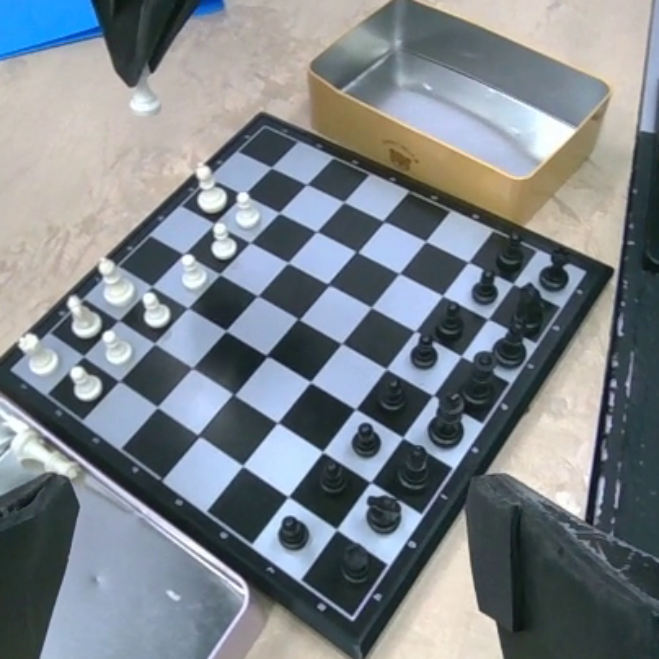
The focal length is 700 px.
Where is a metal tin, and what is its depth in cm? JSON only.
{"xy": [460, 108], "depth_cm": 53.7}
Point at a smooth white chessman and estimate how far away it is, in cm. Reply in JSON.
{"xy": [245, 211], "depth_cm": 47.0}
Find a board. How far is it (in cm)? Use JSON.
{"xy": [240, 398], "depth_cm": 40.7}
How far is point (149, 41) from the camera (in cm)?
34.7
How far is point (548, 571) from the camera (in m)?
0.105
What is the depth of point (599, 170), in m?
0.498
